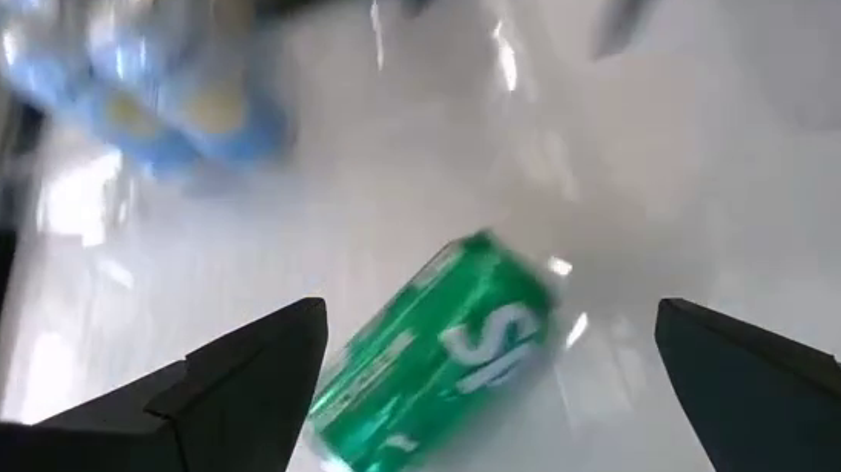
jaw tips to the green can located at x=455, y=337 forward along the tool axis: 8.5 centimeters
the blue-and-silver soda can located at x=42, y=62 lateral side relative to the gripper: Left
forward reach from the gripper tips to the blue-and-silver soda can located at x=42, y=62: 20.0 centimeters
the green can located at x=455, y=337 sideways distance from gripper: Left by 1.0 centimeters
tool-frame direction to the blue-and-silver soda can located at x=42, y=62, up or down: Up
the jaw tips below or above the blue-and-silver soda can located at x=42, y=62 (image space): Below
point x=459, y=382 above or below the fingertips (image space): Below
